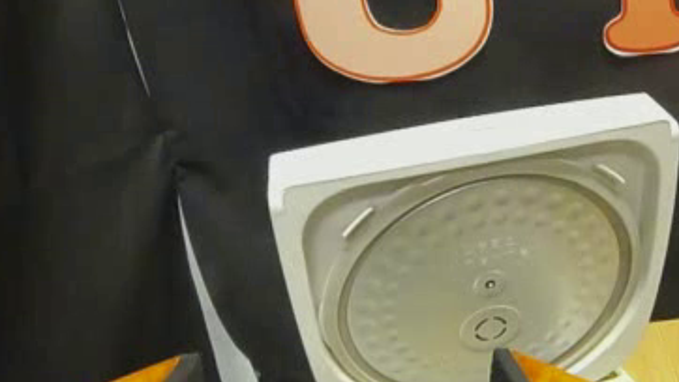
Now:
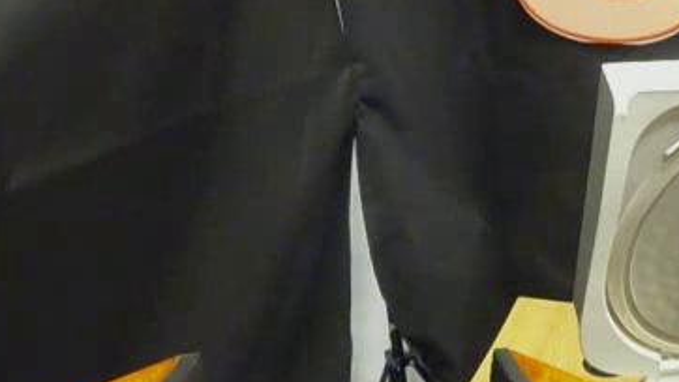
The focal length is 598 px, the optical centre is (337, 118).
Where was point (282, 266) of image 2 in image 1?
[124, 336]
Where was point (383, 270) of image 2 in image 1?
[233, 324]
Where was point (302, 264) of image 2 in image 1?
[147, 331]
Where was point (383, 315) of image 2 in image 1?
[246, 364]
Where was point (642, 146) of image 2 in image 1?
[314, 235]
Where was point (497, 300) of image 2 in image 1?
hidden
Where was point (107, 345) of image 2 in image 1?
out of view
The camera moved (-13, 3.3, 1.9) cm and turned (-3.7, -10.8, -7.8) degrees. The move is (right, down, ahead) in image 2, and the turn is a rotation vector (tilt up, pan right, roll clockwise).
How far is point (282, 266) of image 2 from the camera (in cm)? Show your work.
Same point in image 1: (124, 336)
Lens distortion: too large to triangulate
Estimated depth ~ 90.9 cm
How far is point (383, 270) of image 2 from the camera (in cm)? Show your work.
Same point in image 1: (233, 324)
Lens distortion: too large to triangulate
Estimated depth ~ 112.8 cm
